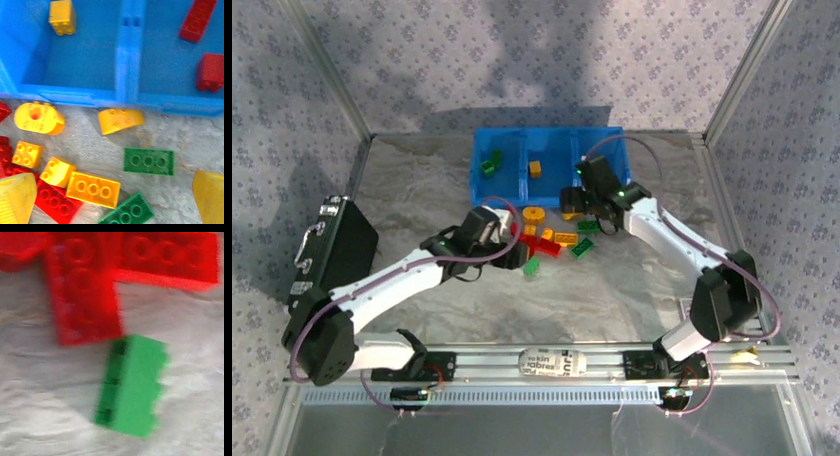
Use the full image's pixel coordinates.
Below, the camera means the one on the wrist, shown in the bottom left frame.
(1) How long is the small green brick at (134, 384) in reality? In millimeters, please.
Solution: I make the small green brick at (134, 384) about 47 millimeters.
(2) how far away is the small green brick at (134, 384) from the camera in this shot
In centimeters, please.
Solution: It's roughly 18.4 centimeters from the lens.
